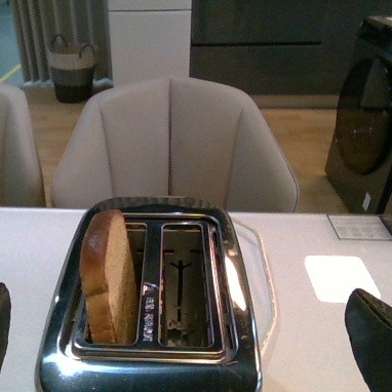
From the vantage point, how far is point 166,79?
35.62 inches

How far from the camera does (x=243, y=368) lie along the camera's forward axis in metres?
0.27

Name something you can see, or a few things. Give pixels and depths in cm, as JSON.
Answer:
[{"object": "bread", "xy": [108, 277], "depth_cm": 28.9}, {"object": "toaster", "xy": [149, 369], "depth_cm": 26.0}]

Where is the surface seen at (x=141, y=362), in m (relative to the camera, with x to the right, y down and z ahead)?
(-0.036, 0.110, 0.264)

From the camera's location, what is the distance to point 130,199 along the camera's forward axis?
428 mm

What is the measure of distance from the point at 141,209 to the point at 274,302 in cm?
26.6

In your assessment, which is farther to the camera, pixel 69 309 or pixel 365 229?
pixel 365 229

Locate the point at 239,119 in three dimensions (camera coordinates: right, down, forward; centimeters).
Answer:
(9.0, -16.1, 88.7)

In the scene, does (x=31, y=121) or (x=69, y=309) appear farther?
(x=31, y=121)

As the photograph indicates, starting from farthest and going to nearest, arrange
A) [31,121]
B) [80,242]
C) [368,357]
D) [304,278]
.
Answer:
[31,121]
[304,278]
[80,242]
[368,357]

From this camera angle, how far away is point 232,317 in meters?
0.30

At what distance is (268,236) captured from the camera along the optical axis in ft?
2.35

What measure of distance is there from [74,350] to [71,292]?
0.188ft

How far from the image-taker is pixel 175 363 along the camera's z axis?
0.871ft

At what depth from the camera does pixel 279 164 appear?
0.86 meters

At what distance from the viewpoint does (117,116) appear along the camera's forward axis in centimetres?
86.6

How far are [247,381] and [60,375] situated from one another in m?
0.12

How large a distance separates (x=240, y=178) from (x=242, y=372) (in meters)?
0.65
